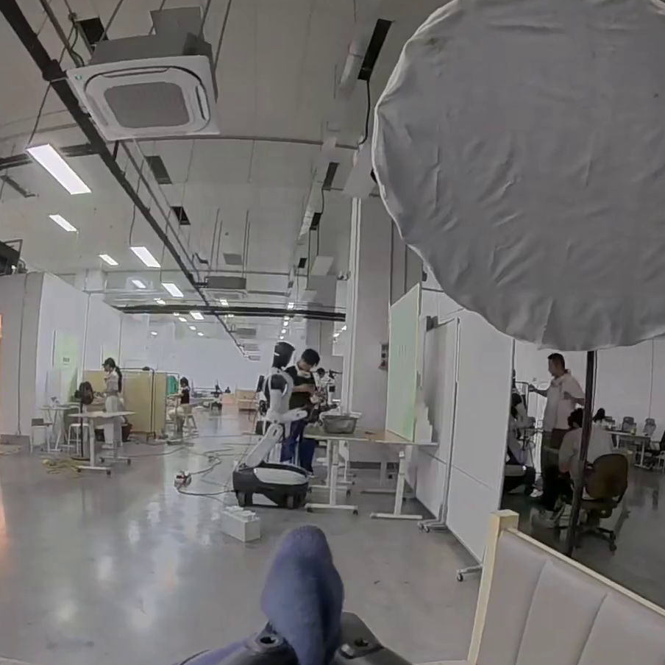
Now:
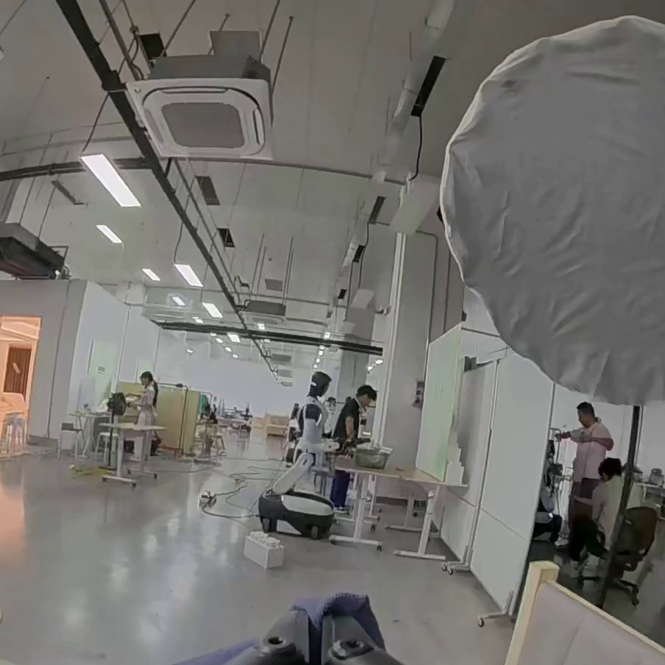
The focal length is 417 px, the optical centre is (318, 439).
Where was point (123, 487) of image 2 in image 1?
[98, 476]
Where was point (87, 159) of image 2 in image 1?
[33, 151]
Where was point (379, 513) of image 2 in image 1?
[354, 477]
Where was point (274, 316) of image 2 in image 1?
[236, 290]
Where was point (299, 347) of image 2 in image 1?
[264, 319]
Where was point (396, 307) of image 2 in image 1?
[356, 272]
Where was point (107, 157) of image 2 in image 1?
[54, 146]
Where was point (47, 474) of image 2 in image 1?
[21, 471]
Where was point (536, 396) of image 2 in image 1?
[497, 350]
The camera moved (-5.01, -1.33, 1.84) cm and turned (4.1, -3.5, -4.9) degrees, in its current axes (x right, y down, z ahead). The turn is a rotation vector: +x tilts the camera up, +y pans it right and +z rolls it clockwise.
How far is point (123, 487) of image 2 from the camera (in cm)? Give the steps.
In image 1: (98, 476)
Lens distortion: too large to triangulate
Estimated depth ≈ 475.2 cm
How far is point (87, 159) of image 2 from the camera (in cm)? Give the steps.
In image 1: (33, 151)
Lens distortion: too large to triangulate
Estimated depth ≈ 309.7 cm
